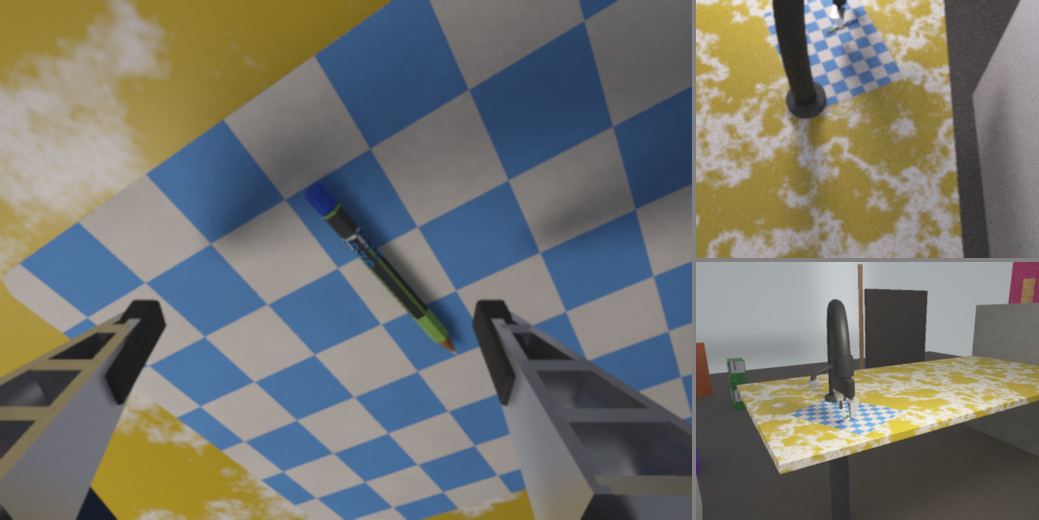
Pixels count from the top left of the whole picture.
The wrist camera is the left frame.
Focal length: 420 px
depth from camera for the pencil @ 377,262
5.8 in
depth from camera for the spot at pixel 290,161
5.3 in
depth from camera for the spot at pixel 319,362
7.3 in
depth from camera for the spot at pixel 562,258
6.1 in
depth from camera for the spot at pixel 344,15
4.5 in
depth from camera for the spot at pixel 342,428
8.4 in
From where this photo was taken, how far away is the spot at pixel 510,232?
5.9 in
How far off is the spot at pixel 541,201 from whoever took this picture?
5.6 in
